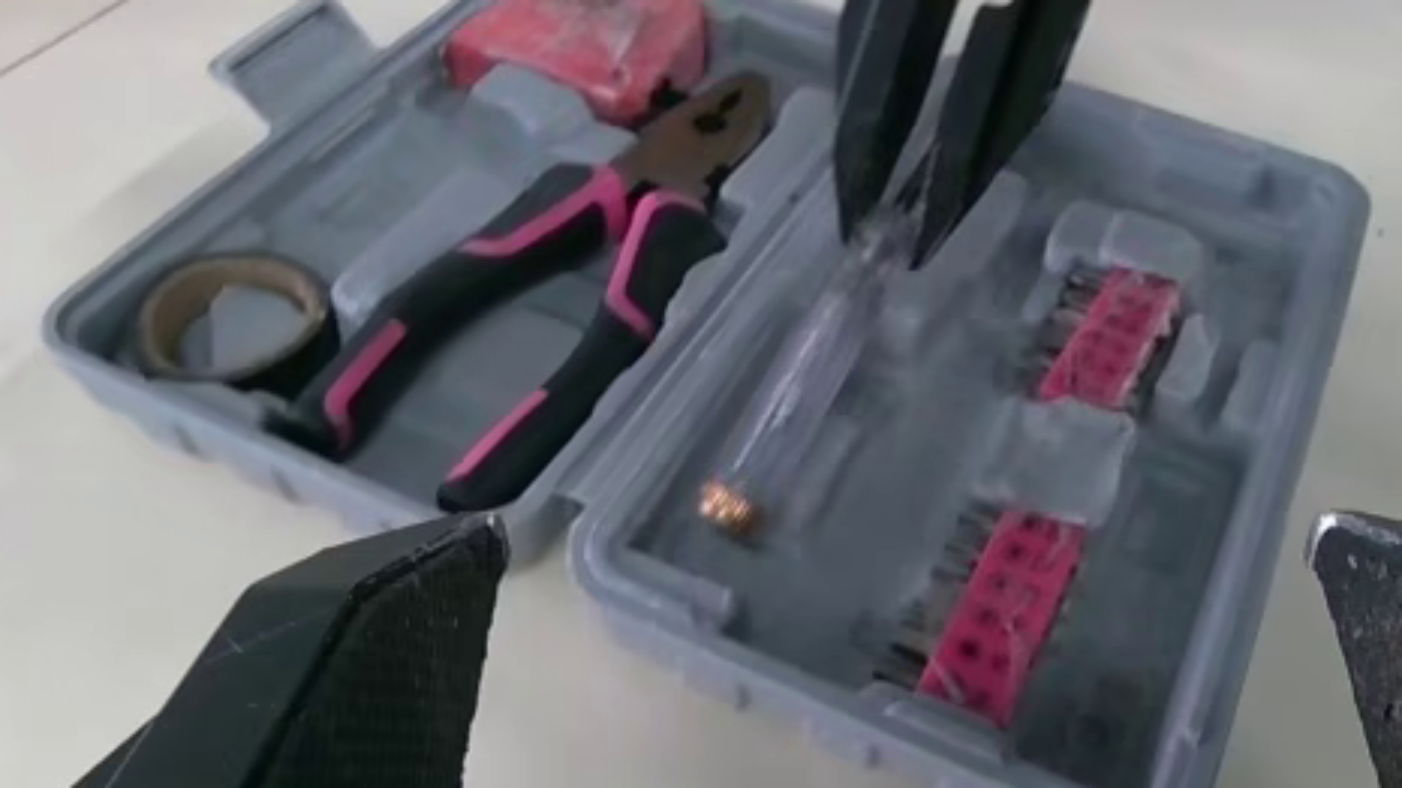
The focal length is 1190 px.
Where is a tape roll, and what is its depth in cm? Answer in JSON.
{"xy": [242, 317], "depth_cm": 25.4}
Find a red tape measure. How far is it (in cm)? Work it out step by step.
Position in the image: (558, 37)
Edge pixels: (485, 7), (704, 62)
Apparent size = sqrt((704 - 485)^2 + (62 - 7)^2) = 226 px
Actual size ≈ 6.2 cm
Distance from the camera = focal length * actual size / apparent size = 1190 * 6.2 / 226 = 32.6 cm
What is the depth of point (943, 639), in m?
0.21
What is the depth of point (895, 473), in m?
0.24
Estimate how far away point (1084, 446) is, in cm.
24.1
